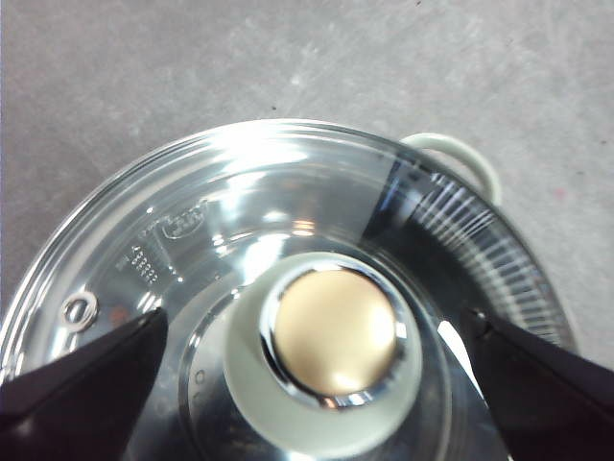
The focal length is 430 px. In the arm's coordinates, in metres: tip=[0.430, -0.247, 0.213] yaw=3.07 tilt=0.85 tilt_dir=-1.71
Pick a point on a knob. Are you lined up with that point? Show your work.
Knob: at (327, 356)
Going straight down, the gripper lands at: (313, 322)
Error right in the picture ≈ 0.005 m
Error up in the picture ≈ -0.011 m
Picture right, in the arm's axes = (cos(yaw), sin(yaw)) = (cos(3.07), sin(3.07)) = (-0.997, 0.072)
Picture up, in the arm's axes = (-sin(yaw), cos(yaw)) = (-0.072, -0.997)
Move = error right * picture right + error up * picture up = 0.005 * (-0.997, 0.072) + (-0.011) * (-0.072, -0.997) = (-0.004, 0.011) m
New position = tip + move = (0.430, -0.247) + (-0.004, 0.011) = (0.426, -0.236) m
Length of the move = sqrt((-0.004)^2 + 0.011^2) = 0.012 m
Lined up (within 0.02 m)? 0.012 < 0.02, so yes
